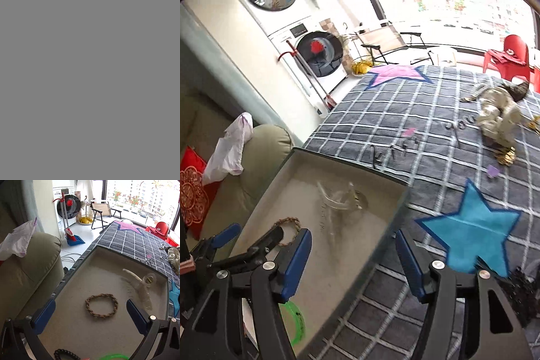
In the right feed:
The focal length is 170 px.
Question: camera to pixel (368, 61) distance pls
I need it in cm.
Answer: around 158.2 cm

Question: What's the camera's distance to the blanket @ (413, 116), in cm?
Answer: around 26.9 cm

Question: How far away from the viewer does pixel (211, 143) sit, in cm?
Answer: around 68.6 cm

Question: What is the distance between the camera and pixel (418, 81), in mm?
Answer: around 325 mm

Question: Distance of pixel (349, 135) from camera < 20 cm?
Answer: no

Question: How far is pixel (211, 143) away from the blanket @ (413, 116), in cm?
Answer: around 103.8 cm

